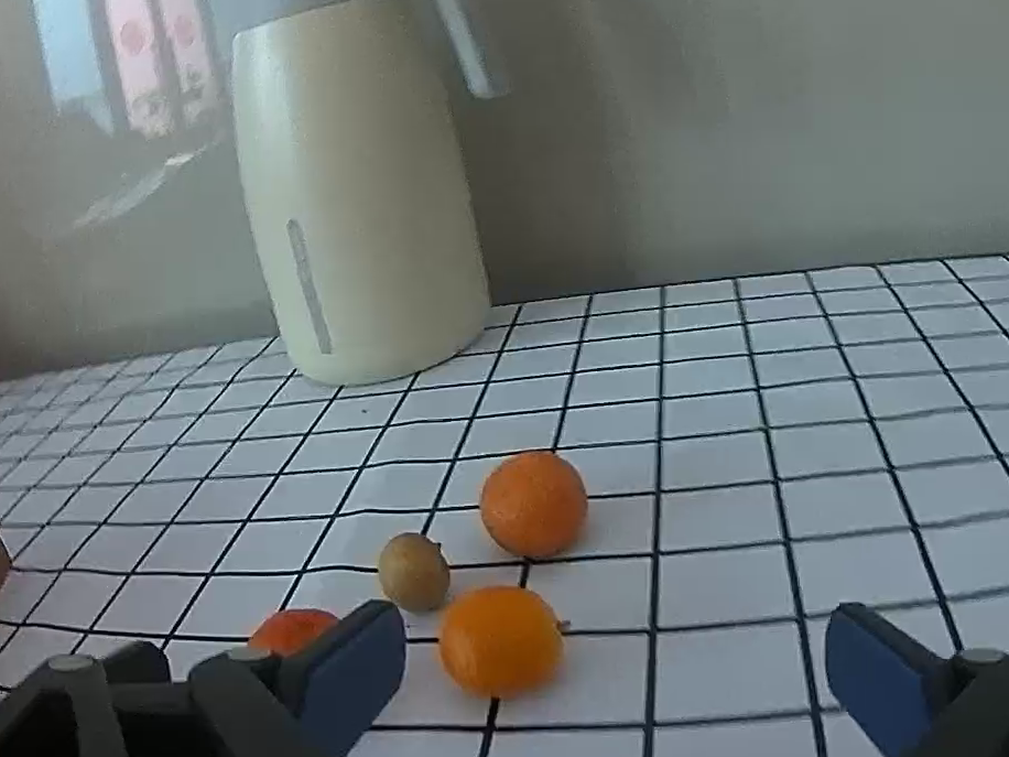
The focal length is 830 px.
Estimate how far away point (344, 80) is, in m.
0.393
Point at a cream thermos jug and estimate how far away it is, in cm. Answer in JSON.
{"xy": [351, 171], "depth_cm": 41.1}
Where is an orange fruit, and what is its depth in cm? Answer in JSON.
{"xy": [535, 499], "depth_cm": 28.8}
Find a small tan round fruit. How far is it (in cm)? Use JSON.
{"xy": [413, 569], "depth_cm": 27.2}
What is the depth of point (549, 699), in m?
0.237
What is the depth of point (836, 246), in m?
0.548
